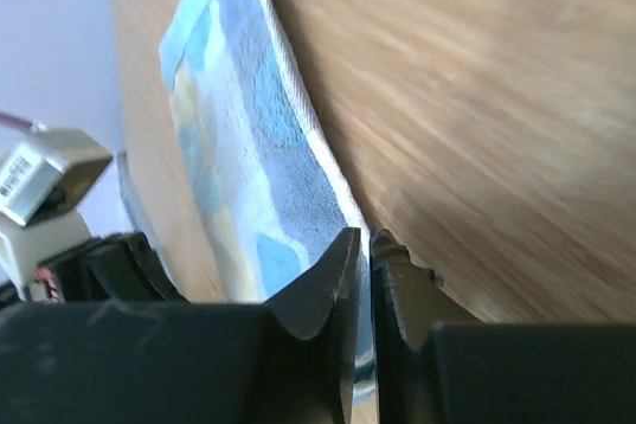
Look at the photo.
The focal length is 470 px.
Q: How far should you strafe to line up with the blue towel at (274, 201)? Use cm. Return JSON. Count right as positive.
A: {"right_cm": -4.1}
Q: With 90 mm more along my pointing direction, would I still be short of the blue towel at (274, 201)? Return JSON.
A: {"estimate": false}
